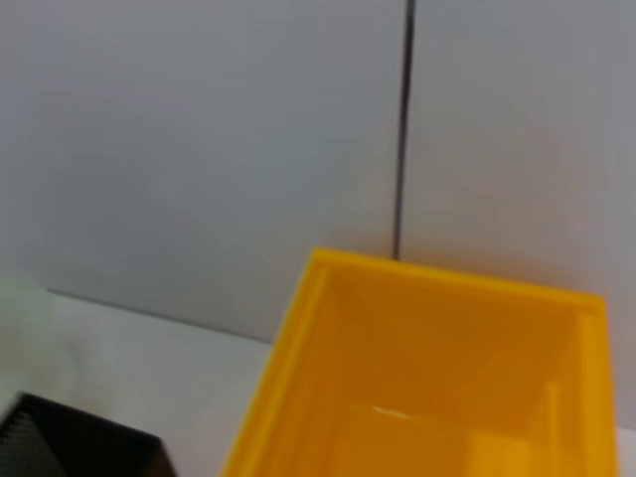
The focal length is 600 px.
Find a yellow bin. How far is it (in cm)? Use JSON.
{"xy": [426, 388], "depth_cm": 34.6}
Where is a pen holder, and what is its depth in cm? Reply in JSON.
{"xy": [61, 441], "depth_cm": 27.5}
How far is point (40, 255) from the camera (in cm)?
42.8
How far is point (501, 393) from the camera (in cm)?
33.1
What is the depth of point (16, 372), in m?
0.394
